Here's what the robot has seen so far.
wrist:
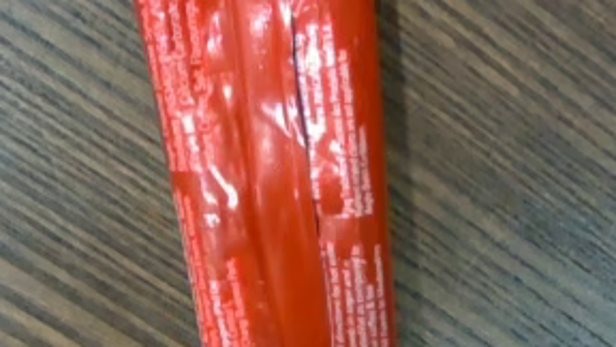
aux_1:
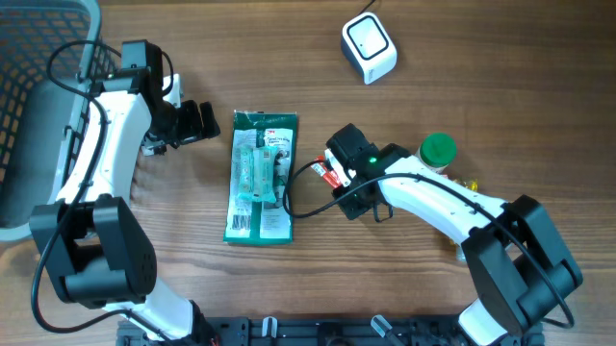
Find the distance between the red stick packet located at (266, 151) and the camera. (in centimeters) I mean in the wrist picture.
Approximately 8.1 cm.

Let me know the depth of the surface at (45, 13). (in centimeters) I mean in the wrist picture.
Approximately 9.3 cm.

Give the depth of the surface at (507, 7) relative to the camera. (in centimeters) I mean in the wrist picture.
Approximately 9.2 cm.

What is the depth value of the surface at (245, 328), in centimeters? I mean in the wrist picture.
Approximately 8.7 cm.

